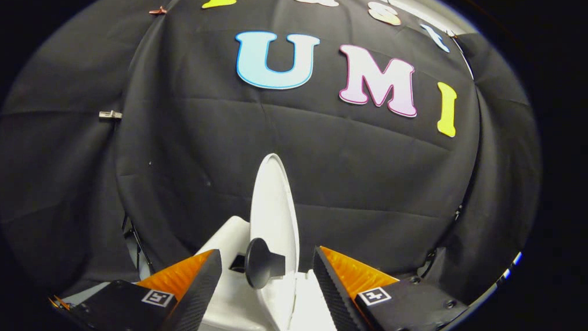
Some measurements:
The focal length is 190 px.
**Question:** What's the distance from my viewpoint to the thin black stand leg at (139, 244)? Tell me briefly.
**Answer:** That's 0.60 meters.

**Question:** What's nearer the camera in this picture, point (244, 230) or the white tank at (230, 237)? Tell me briefly.
**Answer:** Looks like the white tank at (230, 237).

**Question:** Is the camera closer to point (239, 86) than to point (368, 229)? (Y/N)
**Answer:** Y.

**Question:** At what distance from the camera does point (375, 119) appear? Tell me briefly.
**Answer:** 0.69 meters.

**Question:** Depth to point (396, 197), please. Tell me briefly.
**Answer:** Close to 0.75 meters.

**Question:** What's the z-distance of point (261, 42) from the camera? Tell me briefly.
**Answer:** Somewhere near 0.60 meters.

